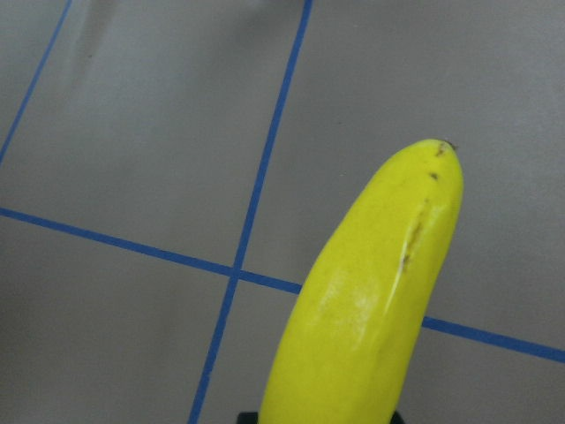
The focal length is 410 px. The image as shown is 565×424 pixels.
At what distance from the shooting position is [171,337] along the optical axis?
42.9 cm

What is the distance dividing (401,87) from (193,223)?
27.3 cm

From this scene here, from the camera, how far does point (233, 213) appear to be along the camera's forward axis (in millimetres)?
451

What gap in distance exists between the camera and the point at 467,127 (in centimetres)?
40.6

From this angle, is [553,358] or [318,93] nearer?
[553,358]

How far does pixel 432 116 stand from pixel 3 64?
65.0cm

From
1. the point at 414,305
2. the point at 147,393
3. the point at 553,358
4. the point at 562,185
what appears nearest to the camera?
the point at 414,305

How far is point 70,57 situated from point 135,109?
0.166m

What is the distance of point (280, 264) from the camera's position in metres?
0.419

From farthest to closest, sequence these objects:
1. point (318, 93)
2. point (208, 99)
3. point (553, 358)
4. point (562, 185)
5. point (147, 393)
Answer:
point (208, 99), point (318, 93), point (147, 393), point (562, 185), point (553, 358)

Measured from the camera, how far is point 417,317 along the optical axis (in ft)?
0.440

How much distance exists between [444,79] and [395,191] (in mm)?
328

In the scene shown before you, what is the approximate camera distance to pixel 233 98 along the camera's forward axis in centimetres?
49.6

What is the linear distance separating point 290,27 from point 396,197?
415 mm

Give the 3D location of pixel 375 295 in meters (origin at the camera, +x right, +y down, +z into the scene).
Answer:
(0.030, 0.027, 0.131)

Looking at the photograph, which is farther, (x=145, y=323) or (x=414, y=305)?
(x=145, y=323)

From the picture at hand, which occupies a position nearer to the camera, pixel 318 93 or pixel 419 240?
pixel 419 240

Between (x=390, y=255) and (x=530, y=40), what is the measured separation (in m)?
0.399

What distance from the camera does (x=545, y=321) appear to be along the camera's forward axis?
34.0 centimetres

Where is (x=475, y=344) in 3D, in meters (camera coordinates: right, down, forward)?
(0.166, 0.115, 0.350)

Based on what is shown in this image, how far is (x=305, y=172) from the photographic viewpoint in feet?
1.448

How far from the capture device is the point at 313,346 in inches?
5.15

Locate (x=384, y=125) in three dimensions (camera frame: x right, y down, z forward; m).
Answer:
(0.108, -0.090, 0.431)
